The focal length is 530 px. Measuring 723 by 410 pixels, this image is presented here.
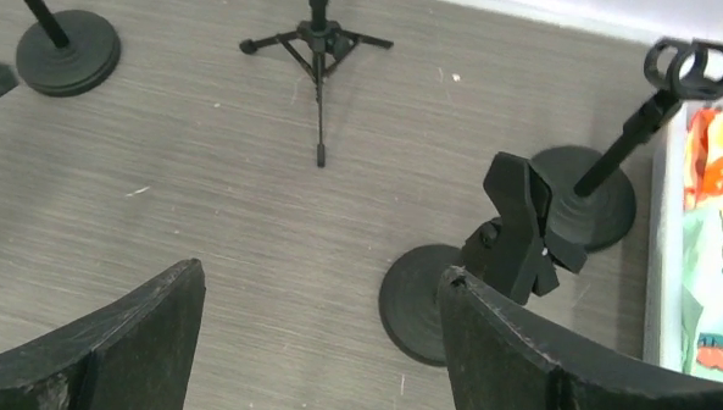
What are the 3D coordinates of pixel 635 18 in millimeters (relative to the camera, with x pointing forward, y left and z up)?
(633, -318, 216)

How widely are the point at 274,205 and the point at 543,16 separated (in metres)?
0.387

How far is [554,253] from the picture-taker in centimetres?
27.9

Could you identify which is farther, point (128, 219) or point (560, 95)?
point (560, 95)

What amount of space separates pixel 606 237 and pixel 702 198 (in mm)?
86

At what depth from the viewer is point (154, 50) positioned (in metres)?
0.582

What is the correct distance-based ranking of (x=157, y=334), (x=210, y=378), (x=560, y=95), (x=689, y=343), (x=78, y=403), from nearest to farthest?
(x=78, y=403)
(x=157, y=334)
(x=689, y=343)
(x=210, y=378)
(x=560, y=95)

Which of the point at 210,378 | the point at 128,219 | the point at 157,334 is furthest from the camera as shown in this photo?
the point at 128,219

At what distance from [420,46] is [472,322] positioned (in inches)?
20.85

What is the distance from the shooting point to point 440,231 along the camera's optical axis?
0.512 m

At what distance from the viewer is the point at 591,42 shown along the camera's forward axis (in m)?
0.617

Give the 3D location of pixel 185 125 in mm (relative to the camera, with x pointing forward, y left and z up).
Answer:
(545, 185, 84)

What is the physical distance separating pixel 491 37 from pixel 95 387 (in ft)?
1.991

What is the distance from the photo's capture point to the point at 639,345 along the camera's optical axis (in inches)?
18.82

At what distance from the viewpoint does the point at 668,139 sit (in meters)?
0.454

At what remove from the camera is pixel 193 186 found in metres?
0.517

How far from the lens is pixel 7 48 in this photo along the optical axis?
0.573 m

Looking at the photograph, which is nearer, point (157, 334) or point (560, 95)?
point (157, 334)

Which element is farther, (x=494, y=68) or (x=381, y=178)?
(x=494, y=68)

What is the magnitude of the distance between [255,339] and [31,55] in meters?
0.399

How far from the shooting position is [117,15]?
1.967 ft

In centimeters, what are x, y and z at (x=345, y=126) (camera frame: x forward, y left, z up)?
(55.5, 1.7, 8.2)

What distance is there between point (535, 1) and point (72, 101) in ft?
1.774
